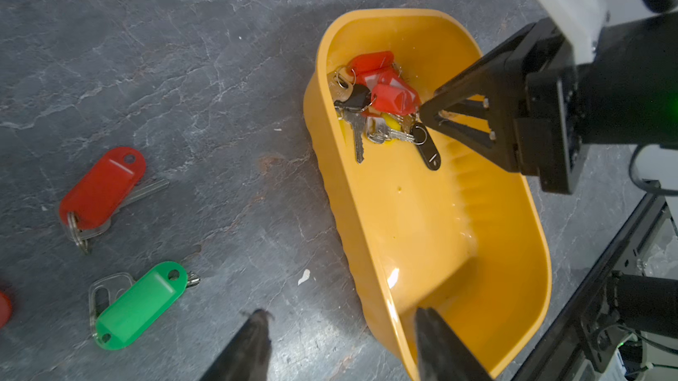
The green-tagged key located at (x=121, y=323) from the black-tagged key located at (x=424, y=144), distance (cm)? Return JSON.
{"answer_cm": 25.2}
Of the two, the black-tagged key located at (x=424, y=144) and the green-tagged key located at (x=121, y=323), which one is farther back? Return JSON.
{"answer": "black-tagged key"}
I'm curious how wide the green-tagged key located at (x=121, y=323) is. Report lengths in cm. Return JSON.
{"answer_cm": 2.2}
